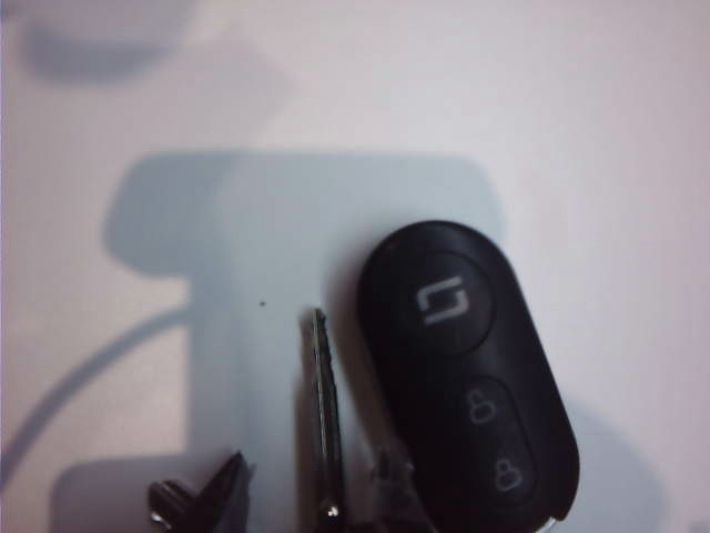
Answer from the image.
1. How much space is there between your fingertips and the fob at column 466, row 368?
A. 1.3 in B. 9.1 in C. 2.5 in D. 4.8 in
A
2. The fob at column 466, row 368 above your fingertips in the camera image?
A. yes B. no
A
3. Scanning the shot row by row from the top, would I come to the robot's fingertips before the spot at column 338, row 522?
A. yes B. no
A
